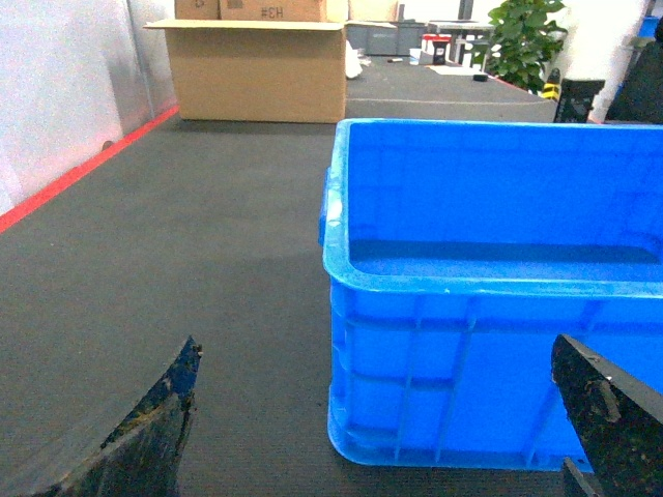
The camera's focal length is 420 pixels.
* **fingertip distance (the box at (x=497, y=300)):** 13.6 cm
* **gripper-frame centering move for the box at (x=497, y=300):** 7.2 cm to the right and 5.9 cm down
